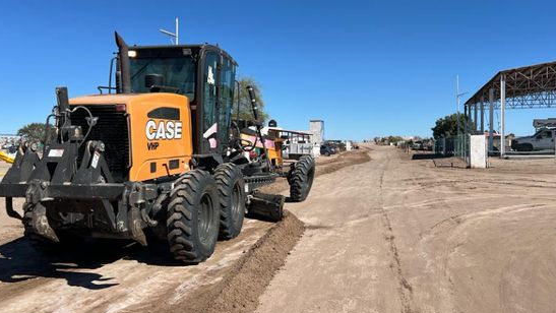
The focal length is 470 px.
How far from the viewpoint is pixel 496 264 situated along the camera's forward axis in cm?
665

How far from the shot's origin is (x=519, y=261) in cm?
683

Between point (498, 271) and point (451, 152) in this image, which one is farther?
point (451, 152)

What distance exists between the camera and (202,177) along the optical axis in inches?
257

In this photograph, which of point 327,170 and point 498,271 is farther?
point 327,170

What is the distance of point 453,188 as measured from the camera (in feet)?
53.7

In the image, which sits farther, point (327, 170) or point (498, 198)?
point (327, 170)

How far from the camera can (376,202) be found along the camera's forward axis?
12912 mm

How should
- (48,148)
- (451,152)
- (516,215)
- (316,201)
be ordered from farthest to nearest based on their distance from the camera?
1. (451,152)
2. (316,201)
3. (516,215)
4. (48,148)

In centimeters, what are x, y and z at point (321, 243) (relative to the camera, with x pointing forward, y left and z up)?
(795, -74, -147)

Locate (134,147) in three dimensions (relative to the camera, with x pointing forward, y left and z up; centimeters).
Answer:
(615, 190, 11)

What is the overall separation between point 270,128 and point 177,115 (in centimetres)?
576

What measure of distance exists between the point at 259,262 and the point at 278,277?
0.47 m

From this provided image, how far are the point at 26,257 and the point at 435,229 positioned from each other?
284 inches

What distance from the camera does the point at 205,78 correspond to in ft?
25.6

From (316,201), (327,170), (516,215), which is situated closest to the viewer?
(516,215)

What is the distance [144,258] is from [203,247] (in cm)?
107

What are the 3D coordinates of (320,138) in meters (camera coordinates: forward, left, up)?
(64.27, -5.83, 2.44)

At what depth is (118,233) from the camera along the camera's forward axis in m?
5.79

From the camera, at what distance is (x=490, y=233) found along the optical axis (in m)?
8.76

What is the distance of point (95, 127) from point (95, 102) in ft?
1.13

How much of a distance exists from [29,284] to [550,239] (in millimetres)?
8184

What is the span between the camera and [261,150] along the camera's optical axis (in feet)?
38.6
